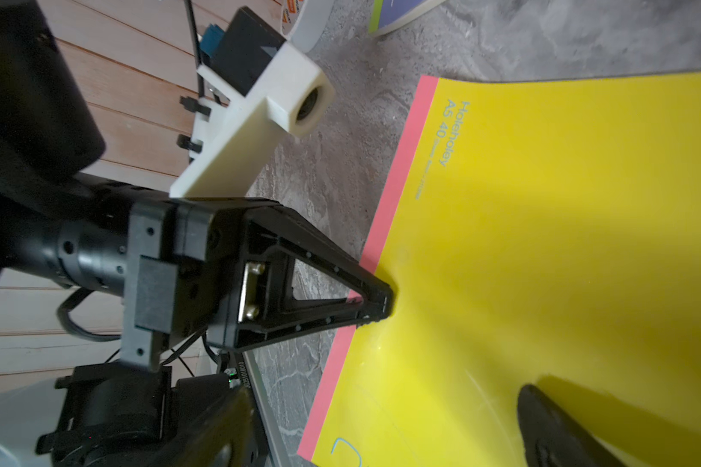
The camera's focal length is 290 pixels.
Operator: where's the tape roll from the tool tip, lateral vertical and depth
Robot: 8.5 centimetres left, then 14.0 centimetres up, then 26.1 centimetres forward.
